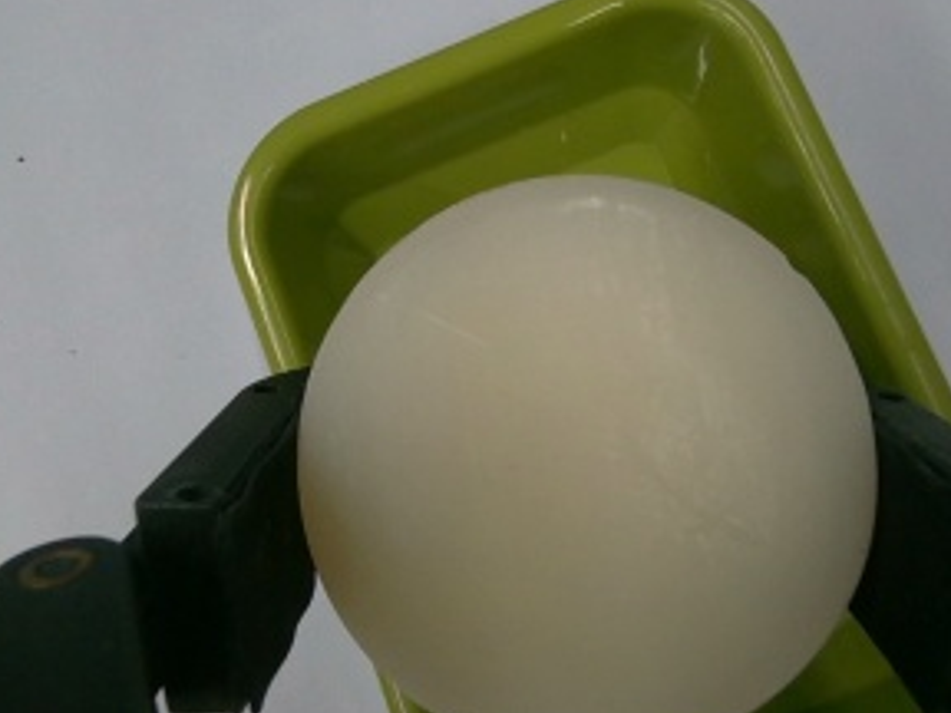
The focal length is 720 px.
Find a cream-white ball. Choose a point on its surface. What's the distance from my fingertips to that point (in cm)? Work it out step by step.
Where the fingertips would meet: at (550, 401), depth ≈ 11.2 cm
Cream-white ball: at (589, 437), depth ≈ 6.6 cm
Forward = object depth − fingertip depth = 6.6 − 11.2 = -4.6 cm
Right of the fingertips ≈ 0.0 cm
Down from the fingertips ≈ 0.1 cm
Total distance = √(forward² + right² + down²) = √((-4.6)² + 0.0² + 0.1²) = 4.6 cm
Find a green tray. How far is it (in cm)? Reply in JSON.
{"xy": [632, 84], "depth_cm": 12.7}
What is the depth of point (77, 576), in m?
0.06
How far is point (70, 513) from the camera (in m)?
0.15
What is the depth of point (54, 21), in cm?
16.4
